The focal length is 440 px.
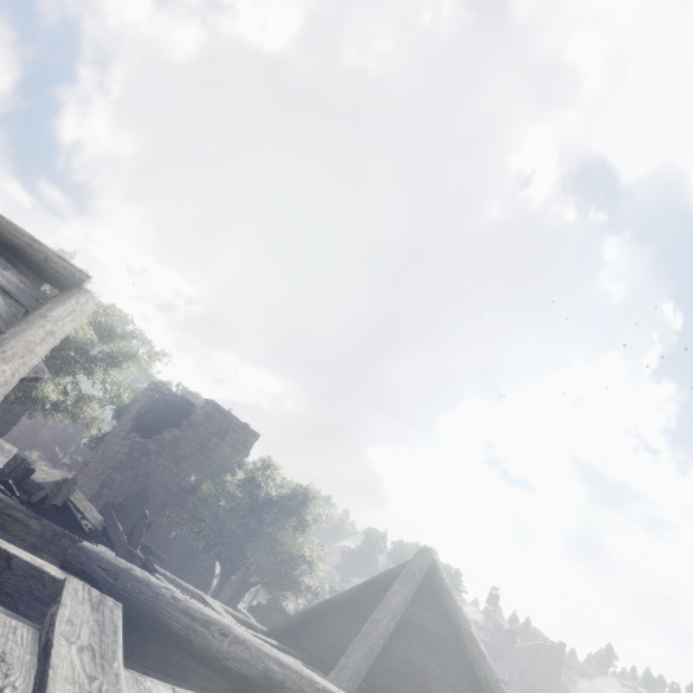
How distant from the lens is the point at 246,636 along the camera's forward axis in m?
4.83

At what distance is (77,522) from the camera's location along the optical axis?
9079mm

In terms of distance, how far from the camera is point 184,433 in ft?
85.7

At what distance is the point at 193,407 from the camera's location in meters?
26.5

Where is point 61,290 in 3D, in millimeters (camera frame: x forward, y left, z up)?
(6910, 4143, 809)

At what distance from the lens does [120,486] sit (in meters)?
23.9

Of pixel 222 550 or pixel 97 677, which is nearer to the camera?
pixel 97 677

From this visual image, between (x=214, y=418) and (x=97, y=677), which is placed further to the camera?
(x=214, y=418)

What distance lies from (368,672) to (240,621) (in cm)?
388

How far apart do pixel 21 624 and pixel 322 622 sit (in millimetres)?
10653

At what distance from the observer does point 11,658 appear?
2.53m

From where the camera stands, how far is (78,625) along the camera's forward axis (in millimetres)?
3057

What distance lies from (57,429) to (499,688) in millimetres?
57022

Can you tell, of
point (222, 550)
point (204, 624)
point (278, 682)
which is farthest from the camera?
point (222, 550)

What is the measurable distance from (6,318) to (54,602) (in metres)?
3.31

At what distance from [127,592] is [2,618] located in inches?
109

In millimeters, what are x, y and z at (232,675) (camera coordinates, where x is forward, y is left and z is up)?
(4570, 1114, -3301)

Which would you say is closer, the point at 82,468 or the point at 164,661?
the point at 164,661

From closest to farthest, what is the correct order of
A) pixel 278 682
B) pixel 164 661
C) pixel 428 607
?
pixel 278 682
pixel 164 661
pixel 428 607

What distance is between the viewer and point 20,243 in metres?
6.70

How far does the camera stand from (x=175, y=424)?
31.3m

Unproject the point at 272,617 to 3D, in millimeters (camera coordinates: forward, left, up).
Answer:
(18678, 2935, -11195)

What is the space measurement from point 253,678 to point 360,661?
3468 millimetres
